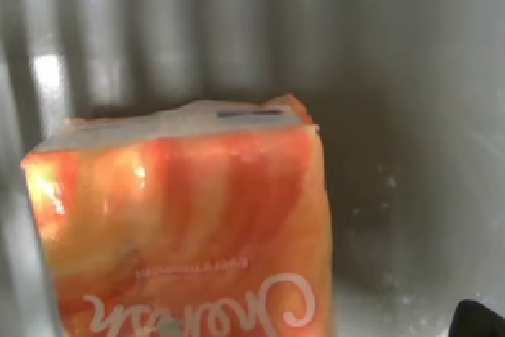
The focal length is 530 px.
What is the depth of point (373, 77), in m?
0.110
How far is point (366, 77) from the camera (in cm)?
11.0
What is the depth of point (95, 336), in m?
0.093
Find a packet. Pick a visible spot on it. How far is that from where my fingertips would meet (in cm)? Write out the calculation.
Where the fingertips would meet: at (207, 331), depth ≈ 9.5 cm
Packet: at (180, 197), depth ≈ 8.6 cm
Forward = object depth - fingertip depth = 8.6 - 9.5 = -0.9 cm
Right of the fingertips ≈ -0.4 cm
Down from the fingertips ≈ -2.5 cm
Total distance = sqrt(forward^2 + right^2 + down^2) = sqrt((-0.9)^2 + (-0.4)^2 + (-2.5)^2) = 2.7 cm
